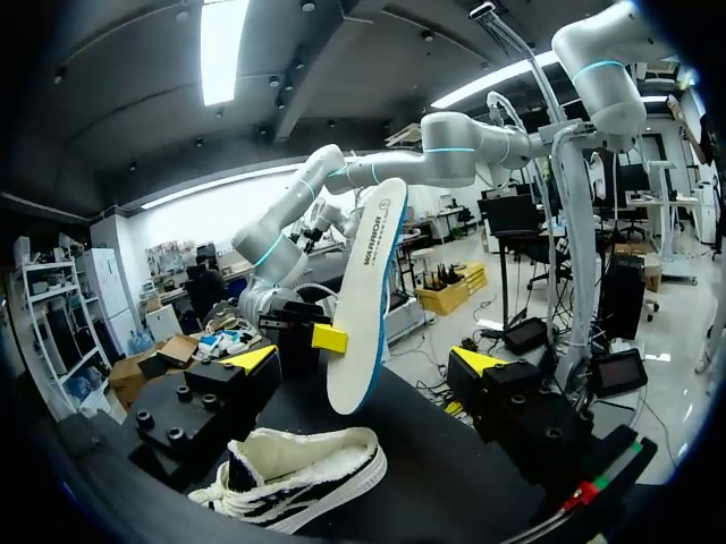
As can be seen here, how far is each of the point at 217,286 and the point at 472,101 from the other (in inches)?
217.24

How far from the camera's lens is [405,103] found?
4100mm

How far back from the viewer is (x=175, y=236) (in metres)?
3.62

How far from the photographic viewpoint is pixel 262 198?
14.320ft

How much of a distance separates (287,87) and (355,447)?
367.0cm

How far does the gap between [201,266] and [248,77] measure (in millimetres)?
2638

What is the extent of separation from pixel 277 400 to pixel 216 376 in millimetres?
407

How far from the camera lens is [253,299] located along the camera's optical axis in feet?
1.35

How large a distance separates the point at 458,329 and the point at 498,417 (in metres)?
2.00

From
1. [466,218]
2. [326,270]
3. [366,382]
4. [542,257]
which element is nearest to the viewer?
[366,382]

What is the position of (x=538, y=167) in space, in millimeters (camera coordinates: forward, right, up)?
(702, 680, 388)

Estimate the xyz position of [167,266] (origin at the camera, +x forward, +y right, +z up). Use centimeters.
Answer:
(357.0, -393.1, -2.2)

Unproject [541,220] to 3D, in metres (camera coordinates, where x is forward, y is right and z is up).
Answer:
(1.077, 1.002, 0.258)

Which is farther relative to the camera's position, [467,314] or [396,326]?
[467,314]

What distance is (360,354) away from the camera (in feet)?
0.69

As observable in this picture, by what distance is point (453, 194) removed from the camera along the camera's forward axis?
6.42 m

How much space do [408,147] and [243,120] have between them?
3.81 m

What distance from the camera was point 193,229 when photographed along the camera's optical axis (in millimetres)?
3796

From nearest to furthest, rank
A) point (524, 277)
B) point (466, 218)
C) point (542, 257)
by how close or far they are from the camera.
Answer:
point (542, 257)
point (524, 277)
point (466, 218)

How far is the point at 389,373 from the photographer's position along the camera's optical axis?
41.1 cm

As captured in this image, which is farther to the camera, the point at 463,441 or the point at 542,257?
the point at 542,257

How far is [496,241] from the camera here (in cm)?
373.1

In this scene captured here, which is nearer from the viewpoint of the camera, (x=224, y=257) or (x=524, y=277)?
(x=524, y=277)
